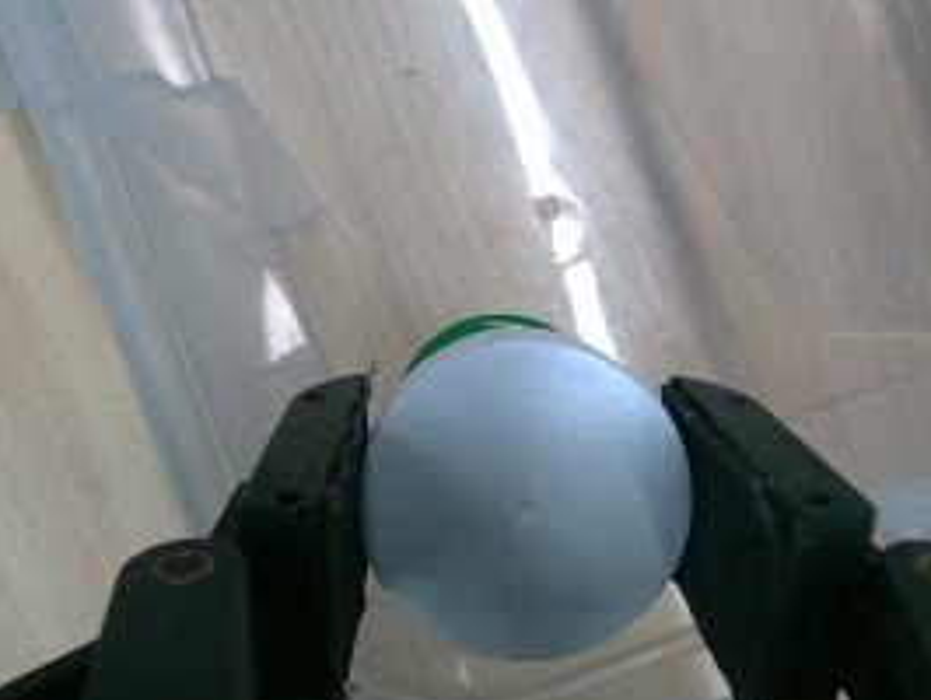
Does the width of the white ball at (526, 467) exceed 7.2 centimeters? No
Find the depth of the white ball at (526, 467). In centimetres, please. About 8.6 centimeters from the camera.
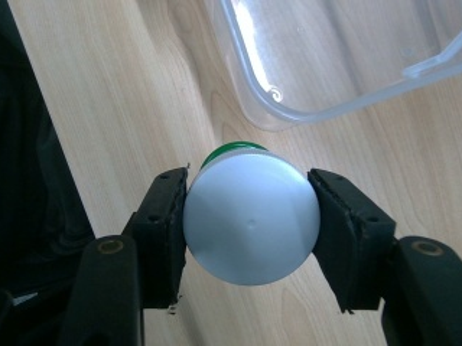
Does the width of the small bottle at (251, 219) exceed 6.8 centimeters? No
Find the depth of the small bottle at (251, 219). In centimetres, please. About 8.6 centimeters from the camera.
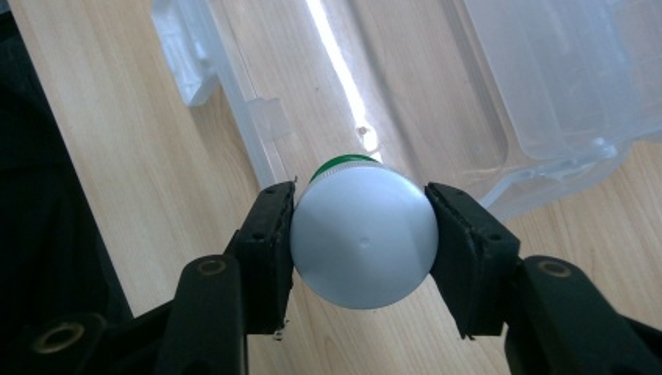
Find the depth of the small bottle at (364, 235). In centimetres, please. About 8.6 centimeters from the camera.
